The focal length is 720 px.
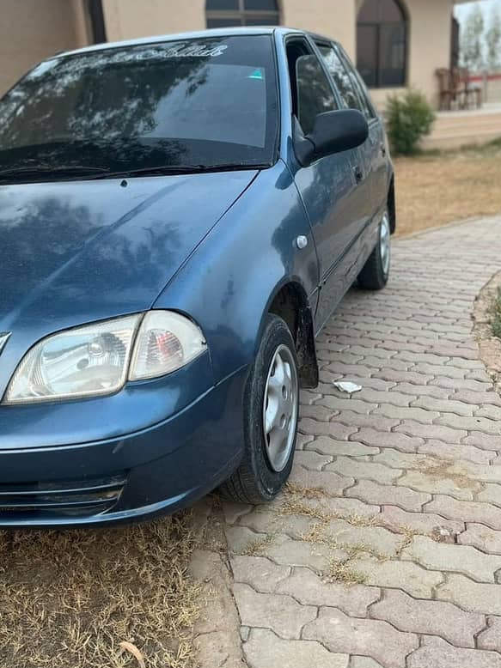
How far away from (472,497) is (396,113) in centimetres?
1346

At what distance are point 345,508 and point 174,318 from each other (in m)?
1.17

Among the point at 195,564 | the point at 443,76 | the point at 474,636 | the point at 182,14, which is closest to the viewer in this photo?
the point at 474,636

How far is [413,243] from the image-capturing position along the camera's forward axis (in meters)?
7.66

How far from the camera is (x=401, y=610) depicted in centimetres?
231

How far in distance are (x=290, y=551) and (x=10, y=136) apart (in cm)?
243

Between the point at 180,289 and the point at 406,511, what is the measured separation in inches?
52.0

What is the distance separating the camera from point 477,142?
16.8 metres

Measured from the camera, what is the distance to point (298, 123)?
3423 millimetres

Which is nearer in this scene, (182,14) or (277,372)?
(277,372)

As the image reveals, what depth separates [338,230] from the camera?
3.73 m

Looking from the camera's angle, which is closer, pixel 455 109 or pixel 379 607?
pixel 379 607

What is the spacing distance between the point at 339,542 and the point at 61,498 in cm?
107

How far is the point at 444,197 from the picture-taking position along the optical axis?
33.7 feet

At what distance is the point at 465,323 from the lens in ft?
16.5

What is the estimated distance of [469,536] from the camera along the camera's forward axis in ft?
8.75

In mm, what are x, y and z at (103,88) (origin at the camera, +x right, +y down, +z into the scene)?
(-731, -1225, 3602)

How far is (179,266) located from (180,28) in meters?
11.6

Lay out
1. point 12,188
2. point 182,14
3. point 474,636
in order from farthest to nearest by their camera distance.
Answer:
point 182,14, point 12,188, point 474,636

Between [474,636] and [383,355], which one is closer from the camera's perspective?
[474,636]

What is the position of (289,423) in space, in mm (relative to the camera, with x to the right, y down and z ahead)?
(159, 370, 2972)

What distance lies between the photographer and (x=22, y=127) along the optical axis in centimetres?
362

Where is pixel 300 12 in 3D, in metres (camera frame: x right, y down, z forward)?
(0.95, -6.11, 13.77)
